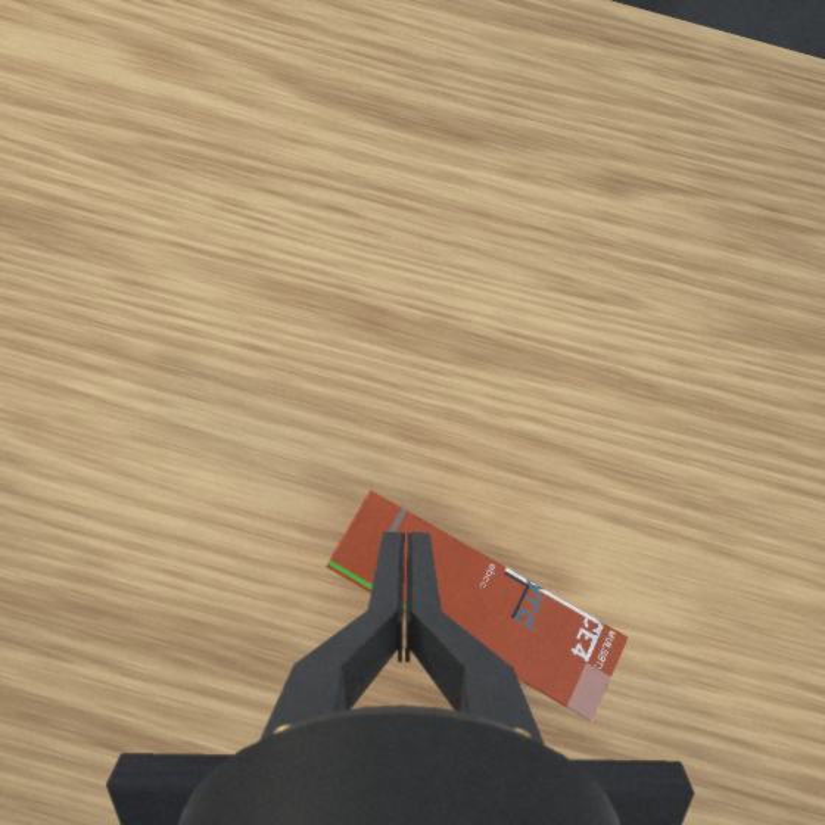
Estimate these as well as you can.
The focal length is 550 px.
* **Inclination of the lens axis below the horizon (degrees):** 77
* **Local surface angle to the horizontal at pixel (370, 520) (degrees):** 0
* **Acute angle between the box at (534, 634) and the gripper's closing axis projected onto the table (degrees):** 28
